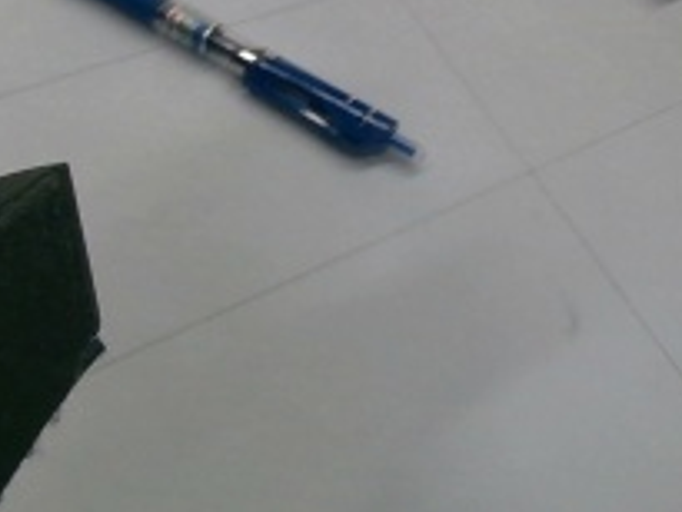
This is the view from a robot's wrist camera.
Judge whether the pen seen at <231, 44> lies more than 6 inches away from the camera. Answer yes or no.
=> yes
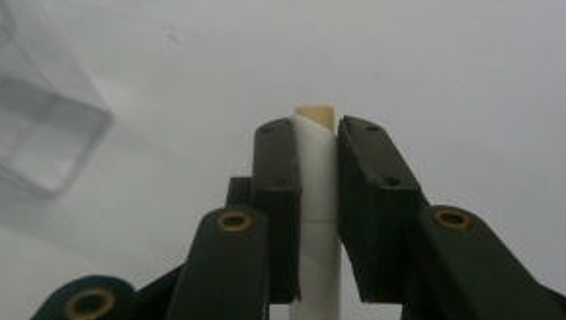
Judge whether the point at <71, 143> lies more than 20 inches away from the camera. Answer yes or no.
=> no
